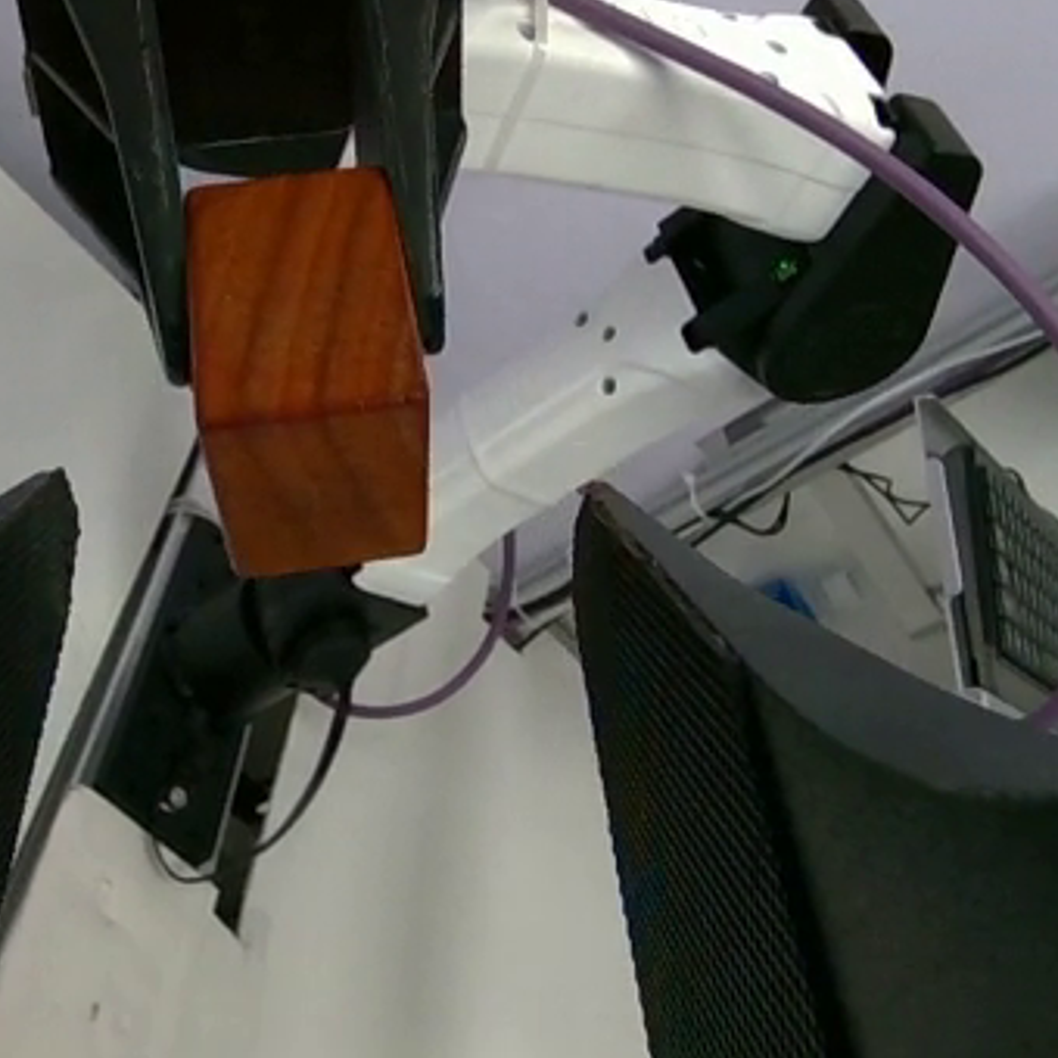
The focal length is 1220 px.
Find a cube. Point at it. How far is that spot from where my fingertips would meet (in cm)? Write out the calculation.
Where the fingertips would meet: pixel (314, 495), depth ≈ 14.9 cm
Cube: pixel (306, 374), depth ≈ 15.6 cm
Ahead = object depth − fingertip depth = 15.6 − 14.9 = 0.7 cm
Right of the fingertips ≈ -0.1 cm
Down from the fingertips ≈ -1.4 cm
Straight-line distance = √(ahead² + right² + down²) = √(0.7² + (-0.1)² + (-1.4)²) = 1.6 cm
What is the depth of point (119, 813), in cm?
56.0
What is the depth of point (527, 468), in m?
0.517
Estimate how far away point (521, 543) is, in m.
0.959
